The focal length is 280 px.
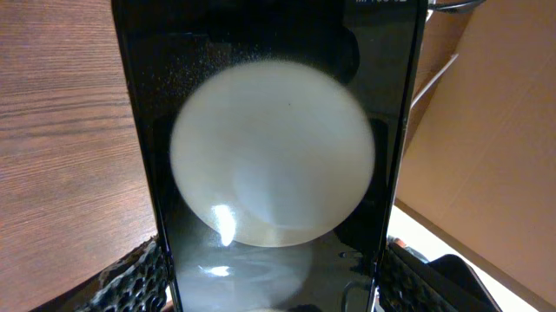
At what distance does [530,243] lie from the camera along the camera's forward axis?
666 mm

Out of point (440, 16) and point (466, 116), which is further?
point (466, 116)

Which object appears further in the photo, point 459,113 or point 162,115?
point 459,113

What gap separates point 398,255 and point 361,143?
0.120 ft

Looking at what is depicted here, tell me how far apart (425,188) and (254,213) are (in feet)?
2.920

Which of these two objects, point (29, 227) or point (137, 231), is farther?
point (137, 231)

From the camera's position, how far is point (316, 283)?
96 mm

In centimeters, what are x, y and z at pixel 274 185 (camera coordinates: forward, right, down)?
(8.1, -0.1, 0.8)

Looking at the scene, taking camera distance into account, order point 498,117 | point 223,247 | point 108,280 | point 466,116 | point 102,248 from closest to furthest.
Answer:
point 108,280 → point 223,247 → point 102,248 → point 498,117 → point 466,116

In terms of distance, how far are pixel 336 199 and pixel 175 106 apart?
0.170ft

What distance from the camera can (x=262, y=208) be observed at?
0.272 feet

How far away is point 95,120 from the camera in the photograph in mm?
226

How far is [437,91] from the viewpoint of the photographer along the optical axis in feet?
2.519

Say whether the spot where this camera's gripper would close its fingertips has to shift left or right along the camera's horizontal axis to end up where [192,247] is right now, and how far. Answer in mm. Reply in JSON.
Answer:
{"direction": "left", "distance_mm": 26}

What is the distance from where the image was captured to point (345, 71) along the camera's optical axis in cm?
7.1

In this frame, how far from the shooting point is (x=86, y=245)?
10.91 inches

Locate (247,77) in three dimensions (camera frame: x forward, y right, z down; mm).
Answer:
(71, -8, -20)

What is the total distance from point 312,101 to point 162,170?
0.146 feet

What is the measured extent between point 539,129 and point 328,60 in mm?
783

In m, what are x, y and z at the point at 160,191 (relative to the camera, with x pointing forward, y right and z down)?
(0.080, -0.034, 0.010)

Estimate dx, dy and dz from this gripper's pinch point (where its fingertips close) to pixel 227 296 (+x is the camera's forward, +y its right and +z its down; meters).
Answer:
(0.002, -0.017, 0.015)

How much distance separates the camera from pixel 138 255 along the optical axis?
0.258 ft

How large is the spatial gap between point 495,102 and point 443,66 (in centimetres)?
14.9

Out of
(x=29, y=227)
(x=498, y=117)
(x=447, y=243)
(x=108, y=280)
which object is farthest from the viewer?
(x=447, y=243)

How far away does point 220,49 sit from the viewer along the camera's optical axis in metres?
0.068

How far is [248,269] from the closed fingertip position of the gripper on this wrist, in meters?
0.010

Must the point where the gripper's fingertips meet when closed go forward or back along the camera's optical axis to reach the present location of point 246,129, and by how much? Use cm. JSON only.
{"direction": "back", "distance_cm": 2.0}
